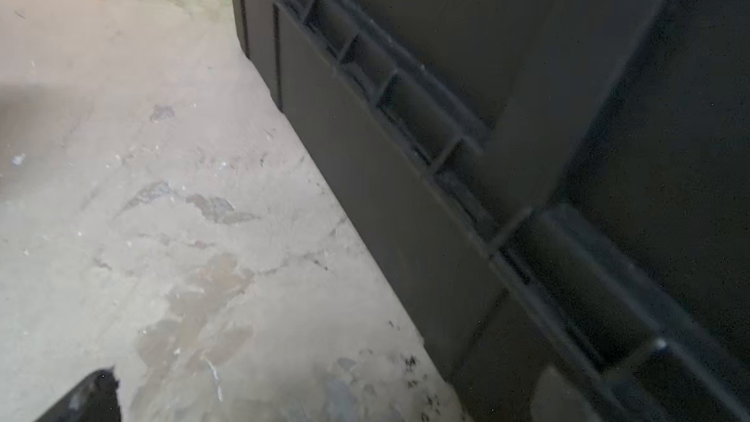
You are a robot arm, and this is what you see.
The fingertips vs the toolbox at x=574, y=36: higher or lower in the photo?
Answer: lower
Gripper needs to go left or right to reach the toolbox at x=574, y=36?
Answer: right
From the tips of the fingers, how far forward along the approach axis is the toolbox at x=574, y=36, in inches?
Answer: 0.6 inches
